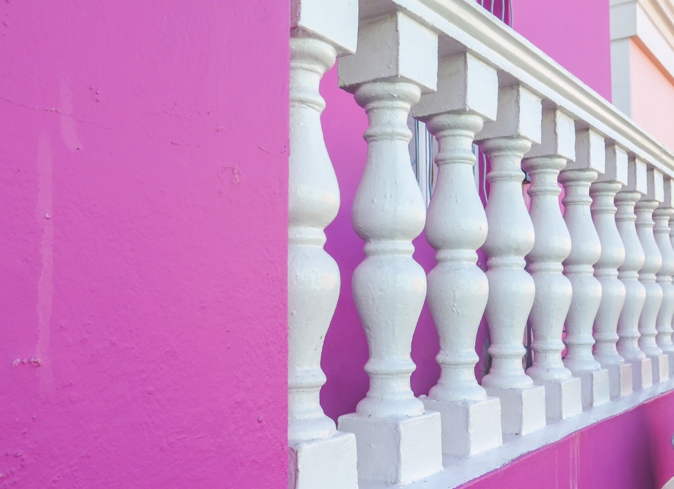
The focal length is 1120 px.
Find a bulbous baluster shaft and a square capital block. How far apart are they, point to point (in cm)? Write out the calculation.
Bulbous baluster shaft: at (309, 242), depth ≈ 134.3 cm
Square capital block: at (392, 54), depth ≈ 145.1 cm
Offset in the image plane ≈ 26.7 cm
Depth offset = 145.1 − 134.3 = 10.8 cm
Total distance = √(offset in the image plane² + depth offset²) = √(26.7² + 10.8²) = 28.8 cm
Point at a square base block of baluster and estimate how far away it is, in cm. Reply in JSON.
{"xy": [468, 425], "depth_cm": 154.0}
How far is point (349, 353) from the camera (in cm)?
208.4
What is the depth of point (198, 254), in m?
1.144
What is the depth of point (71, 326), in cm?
104.8
